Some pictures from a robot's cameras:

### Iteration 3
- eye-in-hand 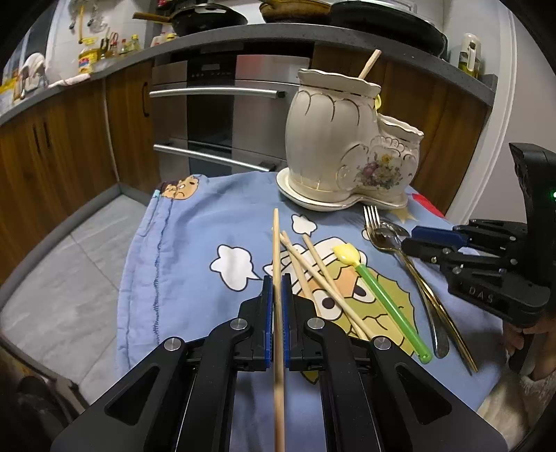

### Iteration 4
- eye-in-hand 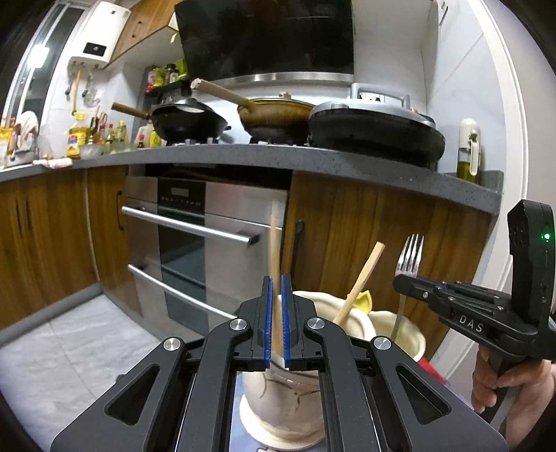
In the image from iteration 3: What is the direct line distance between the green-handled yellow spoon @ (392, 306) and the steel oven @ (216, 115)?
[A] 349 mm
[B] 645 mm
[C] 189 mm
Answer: B
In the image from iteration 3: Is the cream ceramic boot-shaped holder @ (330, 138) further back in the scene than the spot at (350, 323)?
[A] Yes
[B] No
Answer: A
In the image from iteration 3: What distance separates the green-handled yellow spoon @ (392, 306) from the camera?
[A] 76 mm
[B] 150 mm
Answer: B
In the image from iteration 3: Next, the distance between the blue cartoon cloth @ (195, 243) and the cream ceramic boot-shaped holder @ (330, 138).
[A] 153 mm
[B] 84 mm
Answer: A
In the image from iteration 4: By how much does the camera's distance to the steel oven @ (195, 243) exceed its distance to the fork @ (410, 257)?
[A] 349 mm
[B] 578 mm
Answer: A
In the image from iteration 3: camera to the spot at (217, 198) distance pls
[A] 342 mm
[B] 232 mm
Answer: B
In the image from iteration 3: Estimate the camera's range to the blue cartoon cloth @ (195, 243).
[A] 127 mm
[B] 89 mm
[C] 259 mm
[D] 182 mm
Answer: D
